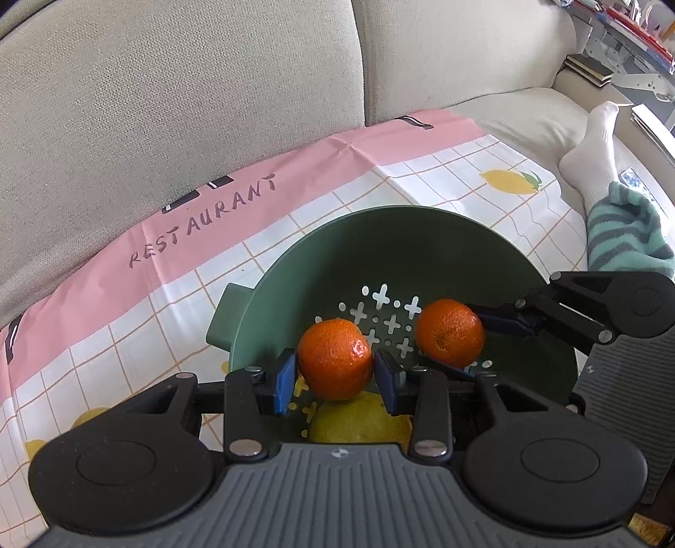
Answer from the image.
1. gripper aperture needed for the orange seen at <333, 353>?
34 millimetres
